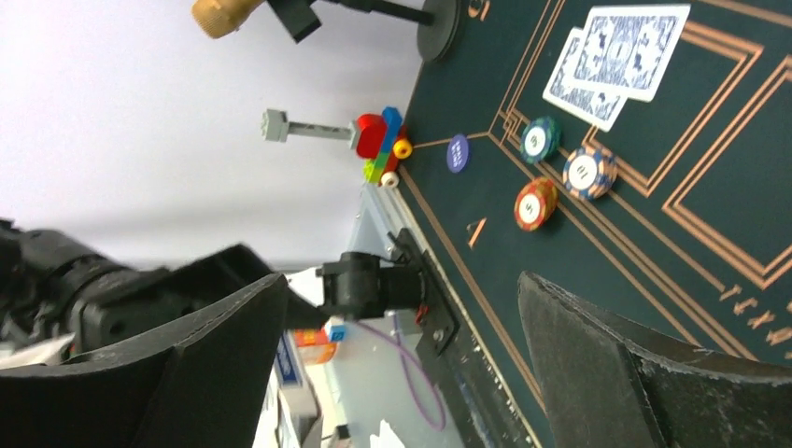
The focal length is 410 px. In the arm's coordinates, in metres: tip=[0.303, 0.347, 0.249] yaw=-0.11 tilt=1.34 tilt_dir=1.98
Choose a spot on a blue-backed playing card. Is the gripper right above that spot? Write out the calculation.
Blue-backed playing card: pixel (630, 33)
Going straight down, the gripper lands at: (735, 303)
Error right in the picture ~ -0.036 m
Error up in the picture ~ 0.206 m
Picture right, in the arm's axes = (cos(yaw), sin(yaw)) = (cos(-0.11), sin(-0.11)) = (0.994, -0.110)
Picture up, in the arm's axes = (-sin(yaw), cos(yaw)) = (0.110, 0.994)
Move = error right * picture right + error up * picture up = -0.036 * (0.994, -0.110) + 0.206 * (0.110, 0.994) = (-0.013, 0.209) m
Goal = tip + move = (0.303, 0.347) + (-0.013, 0.209) = (0.290, 0.556) m
Length of the move = sqrt((-0.013)**2 + 0.209**2) = 0.209 m
Lined up (within 0.02 m)? 0.209 >= 0.02, so no
